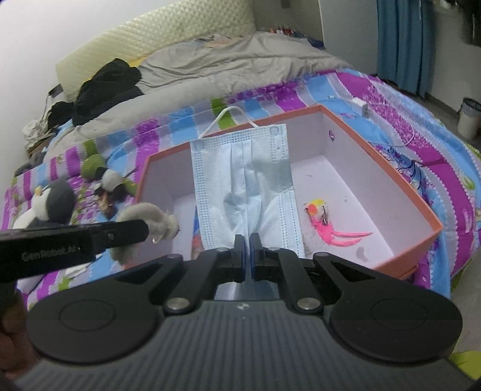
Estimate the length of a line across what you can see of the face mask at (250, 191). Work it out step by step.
True span ~ 8.6 cm
Opposite edges: (196, 198), (292, 186)
Span in pixels = sqrt((292 - 196)**2 + (198 - 186)**2) = 97 px
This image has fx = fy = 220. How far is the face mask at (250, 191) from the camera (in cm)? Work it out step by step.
Depth = focal length * true span / span in pixels = 220 * 8.6 / 97 = 19.5 cm
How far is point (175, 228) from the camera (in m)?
0.213
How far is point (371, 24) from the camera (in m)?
1.434
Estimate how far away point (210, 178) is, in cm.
19.9
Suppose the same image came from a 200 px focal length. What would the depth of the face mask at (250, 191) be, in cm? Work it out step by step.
Depth = focal length * true span / span in pixels = 200 * 8.6 / 97 = 17.7 cm
